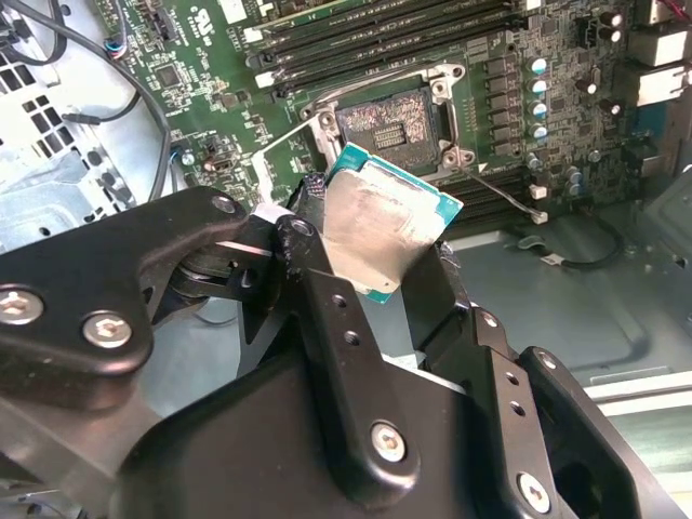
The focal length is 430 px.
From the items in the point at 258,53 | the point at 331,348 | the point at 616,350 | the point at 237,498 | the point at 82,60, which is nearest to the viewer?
the point at 237,498

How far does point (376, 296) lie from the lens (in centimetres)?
16.4

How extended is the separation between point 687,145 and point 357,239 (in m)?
0.220

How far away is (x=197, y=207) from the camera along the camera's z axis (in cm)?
9.8

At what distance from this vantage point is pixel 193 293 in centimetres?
10.0

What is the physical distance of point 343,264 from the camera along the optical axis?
155 mm

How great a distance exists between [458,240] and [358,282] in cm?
18.3

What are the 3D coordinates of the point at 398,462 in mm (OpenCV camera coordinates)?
(8, 29, 61)

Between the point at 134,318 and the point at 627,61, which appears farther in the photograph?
the point at 627,61

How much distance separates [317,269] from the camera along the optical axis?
9.9 centimetres

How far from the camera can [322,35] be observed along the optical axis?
0.791 feet

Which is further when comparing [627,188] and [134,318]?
[627,188]

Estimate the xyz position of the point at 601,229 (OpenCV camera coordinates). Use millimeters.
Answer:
(174, -19, 287)

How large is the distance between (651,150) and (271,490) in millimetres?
302

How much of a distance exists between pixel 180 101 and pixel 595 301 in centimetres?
27.8

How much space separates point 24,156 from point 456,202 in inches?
9.77

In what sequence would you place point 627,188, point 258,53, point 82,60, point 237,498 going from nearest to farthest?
point 237,498 < point 258,53 < point 82,60 < point 627,188

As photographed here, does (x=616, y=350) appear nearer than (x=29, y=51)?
Yes

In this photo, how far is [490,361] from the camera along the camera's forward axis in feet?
0.315

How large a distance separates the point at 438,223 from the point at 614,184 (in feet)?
0.721

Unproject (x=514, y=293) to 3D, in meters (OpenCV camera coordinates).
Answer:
(0.108, 0.023, 0.272)

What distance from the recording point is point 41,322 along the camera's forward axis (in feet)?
0.187

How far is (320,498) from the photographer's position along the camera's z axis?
5.7cm
